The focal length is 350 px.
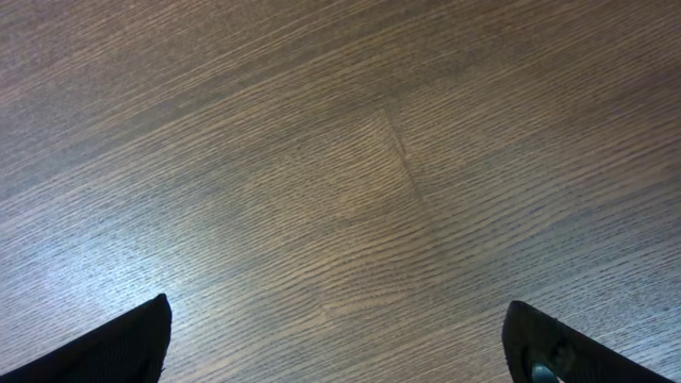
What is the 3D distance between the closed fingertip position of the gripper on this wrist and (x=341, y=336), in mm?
110

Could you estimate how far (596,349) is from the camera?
66 mm

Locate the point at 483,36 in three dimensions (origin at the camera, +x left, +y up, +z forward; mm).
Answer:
(-85, 90, 200)

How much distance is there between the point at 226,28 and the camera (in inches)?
8.25

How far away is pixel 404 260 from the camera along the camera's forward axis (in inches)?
7.65

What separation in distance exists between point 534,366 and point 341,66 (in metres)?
0.174

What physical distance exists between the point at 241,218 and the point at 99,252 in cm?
8.9

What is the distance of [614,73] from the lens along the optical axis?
7.65 inches

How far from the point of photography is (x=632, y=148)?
191 millimetres

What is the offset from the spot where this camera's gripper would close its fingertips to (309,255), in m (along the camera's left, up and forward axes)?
(0.016, -0.003, 0.103)

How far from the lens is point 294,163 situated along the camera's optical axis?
7.95 inches

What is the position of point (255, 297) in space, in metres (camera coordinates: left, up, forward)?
(0.047, -0.061, 0.198)

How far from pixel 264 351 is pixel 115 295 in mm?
95

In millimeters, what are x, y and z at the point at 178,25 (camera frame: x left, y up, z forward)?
(98, 102, 211)

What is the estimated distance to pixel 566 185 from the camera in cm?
19.2

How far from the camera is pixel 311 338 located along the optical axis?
195mm

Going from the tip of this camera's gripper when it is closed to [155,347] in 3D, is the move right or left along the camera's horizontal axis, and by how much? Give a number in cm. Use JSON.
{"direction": "left", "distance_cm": 4.6}

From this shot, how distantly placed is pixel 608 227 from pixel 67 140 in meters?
0.321

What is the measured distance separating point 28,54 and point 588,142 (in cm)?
34.3

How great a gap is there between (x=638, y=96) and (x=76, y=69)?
0.335 m

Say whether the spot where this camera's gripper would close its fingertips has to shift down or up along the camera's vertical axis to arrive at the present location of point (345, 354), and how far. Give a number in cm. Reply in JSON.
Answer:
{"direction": "down", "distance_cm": 5.7}

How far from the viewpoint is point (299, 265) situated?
0.649 ft
